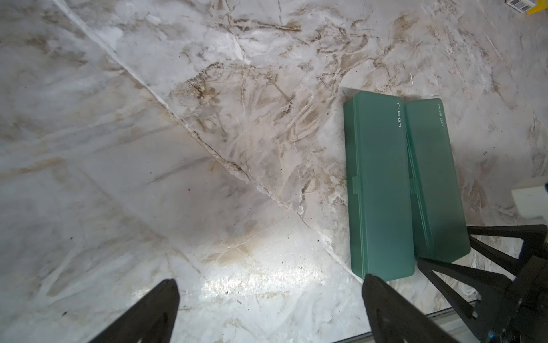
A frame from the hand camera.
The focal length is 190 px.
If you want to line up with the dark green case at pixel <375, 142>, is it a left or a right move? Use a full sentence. Compared with the jaws, the dark green case at pixel <375, 142> is off to the right.
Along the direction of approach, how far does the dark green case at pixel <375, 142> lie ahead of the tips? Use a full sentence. Moving straight along its axis, the tool tip reaches the level of the dark green case at pixel <375, 142> after 0.142 m.
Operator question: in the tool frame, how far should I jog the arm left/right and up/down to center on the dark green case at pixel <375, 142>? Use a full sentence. The in-plane displacement from the gripper axis to the dark green case at pixel <375, 142> amounts to 0.115 m right and 0.026 m up.
